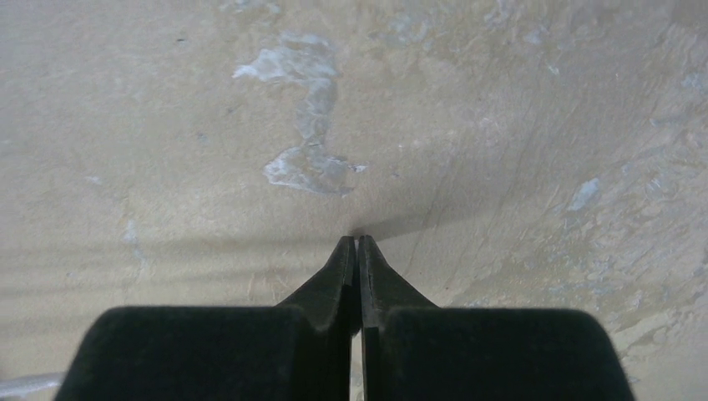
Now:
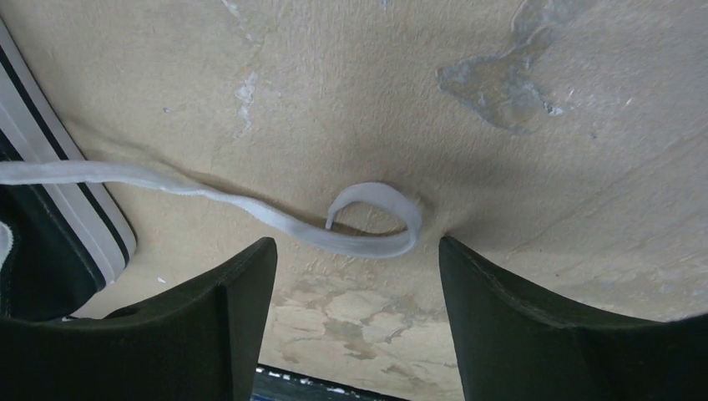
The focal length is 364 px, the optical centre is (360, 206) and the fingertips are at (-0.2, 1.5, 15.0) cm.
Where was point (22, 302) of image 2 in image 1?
out of view
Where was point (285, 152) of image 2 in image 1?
[182, 272]
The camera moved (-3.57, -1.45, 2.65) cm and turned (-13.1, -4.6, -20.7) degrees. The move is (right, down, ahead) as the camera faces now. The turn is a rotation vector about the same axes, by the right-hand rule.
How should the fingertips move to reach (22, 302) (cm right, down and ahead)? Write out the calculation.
In image 1: out of view, so can't triangulate
Depth ≈ 17.2 cm
Right of the camera ≈ -16.3 cm
Down from the camera ≈ 4.6 cm
From the fingertips = (right, down, depth) − fingertips = (-16.3, 4.6, 17.2) − (-0.2, 1.5, 15.0) = (-16.1, 3.1, 2.2) cm
Between the fingers? no
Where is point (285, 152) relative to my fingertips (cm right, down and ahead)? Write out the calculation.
In image 1: (182, 272)
Lens distortion: small
Without the rotation = (182, 272) rotated by (13.1, 4.6, 20.7) degrees = (219, 129)
Disparity in x = 219 − 285 = -66 px
Pixels from centre = 219 − 360 = -141 px
Depth = (focal length × move right − pixels from centre × move ahead) / disparity = (364 × (-3.57) − (-141) × 2.65) / (-66) = (-1299.48 − (-373.65)) / (-66) = -925.83 / (-66) = 14.0 cm
Right of the camera = (x − centre x) × depth / focal length = (285 − 360) × 14.0 / 364 = -2.9 cm
Down from the camera = (y − centre y) × depth / focal length = (152 − 206) × 14.0 / 364 = -2.1 cm
From the fingertips = (right, down, depth) − fingertips = (-2.9, -2.1, 14.0) − (-0.2, 1.5, 15.0) = (-2.7, -3.6, -1.0) cm
Between the fingers? no
